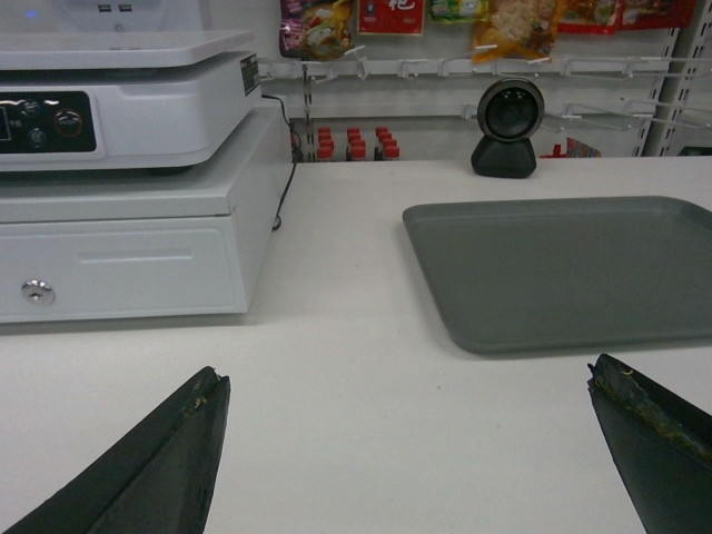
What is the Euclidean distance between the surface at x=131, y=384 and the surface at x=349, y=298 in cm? Around 18.0 cm
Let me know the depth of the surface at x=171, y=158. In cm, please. Around 29.9 cm
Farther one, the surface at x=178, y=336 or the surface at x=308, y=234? The surface at x=308, y=234
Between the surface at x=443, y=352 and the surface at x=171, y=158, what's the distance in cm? Around 23.2 cm
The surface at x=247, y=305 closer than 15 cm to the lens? No
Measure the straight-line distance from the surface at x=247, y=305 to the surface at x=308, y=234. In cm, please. Around 18.2 cm
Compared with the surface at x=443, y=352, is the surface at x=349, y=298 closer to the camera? No
